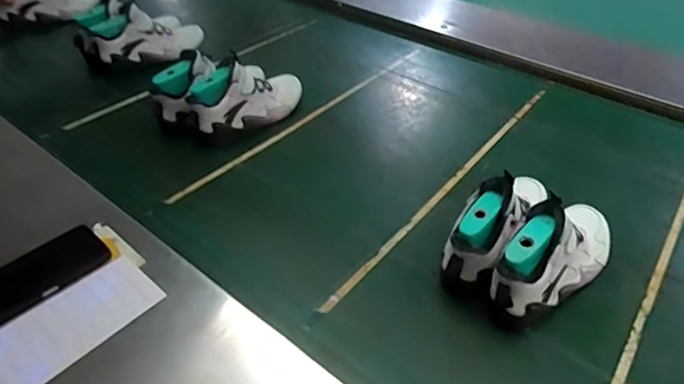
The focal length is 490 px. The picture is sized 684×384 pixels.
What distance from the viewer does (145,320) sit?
582 mm

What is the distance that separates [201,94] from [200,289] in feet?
1.17

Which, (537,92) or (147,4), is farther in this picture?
(147,4)

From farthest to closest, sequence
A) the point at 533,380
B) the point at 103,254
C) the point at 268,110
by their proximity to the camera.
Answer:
1. the point at 268,110
2. the point at 103,254
3. the point at 533,380

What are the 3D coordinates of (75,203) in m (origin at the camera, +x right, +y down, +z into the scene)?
(-0.492, 0.016, 0.992)

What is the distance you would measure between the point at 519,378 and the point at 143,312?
419 mm

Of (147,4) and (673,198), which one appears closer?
(673,198)

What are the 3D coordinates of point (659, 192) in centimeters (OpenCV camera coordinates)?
(50.3, 0.1, 73.1)

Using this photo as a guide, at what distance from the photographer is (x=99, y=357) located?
0.56 metres

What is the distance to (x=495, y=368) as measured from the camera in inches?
21.56

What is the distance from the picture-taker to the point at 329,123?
924 mm

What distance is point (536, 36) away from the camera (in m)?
1.13

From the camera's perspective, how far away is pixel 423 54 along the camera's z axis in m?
1.12

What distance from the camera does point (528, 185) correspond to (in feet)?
2.16

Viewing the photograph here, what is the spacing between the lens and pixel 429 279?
637mm

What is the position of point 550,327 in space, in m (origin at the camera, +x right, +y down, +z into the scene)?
(0.246, 0.158, 0.570)

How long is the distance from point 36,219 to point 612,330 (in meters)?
0.99

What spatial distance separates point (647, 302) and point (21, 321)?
0.72 m

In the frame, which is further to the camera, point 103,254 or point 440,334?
point 103,254

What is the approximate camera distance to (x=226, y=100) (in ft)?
2.78

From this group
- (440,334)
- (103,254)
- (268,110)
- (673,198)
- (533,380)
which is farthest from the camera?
(268,110)

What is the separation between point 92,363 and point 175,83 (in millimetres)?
499
